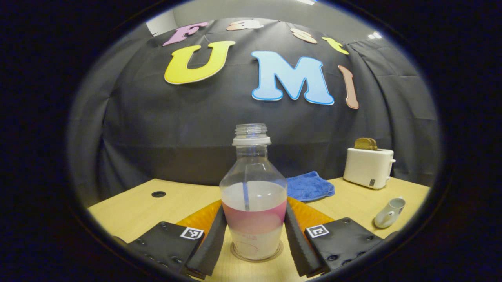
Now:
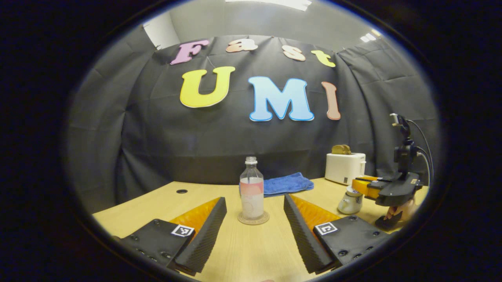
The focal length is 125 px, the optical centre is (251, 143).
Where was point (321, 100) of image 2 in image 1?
[339, 85]
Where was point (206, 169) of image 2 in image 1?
[191, 164]
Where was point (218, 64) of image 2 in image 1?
[215, 40]
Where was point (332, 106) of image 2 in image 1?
[350, 93]
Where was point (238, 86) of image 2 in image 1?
[238, 60]
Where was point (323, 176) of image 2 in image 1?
[341, 176]
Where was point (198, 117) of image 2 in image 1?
[184, 96]
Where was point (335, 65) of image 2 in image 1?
[348, 53]
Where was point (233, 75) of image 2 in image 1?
[232, 49]
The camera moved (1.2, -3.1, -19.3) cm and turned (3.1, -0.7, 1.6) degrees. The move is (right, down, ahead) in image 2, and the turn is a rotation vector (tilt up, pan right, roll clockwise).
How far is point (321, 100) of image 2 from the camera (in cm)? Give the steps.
Same point in image 1: (339, 85)
Lens distortion: too large to triangulate
Estimated depth ~ 71.0 cm
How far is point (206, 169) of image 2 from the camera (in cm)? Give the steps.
Same point in image 1: (191, 164)
Lens distortion: too large to triangulate
Estimated depth ~ 65.7 cm
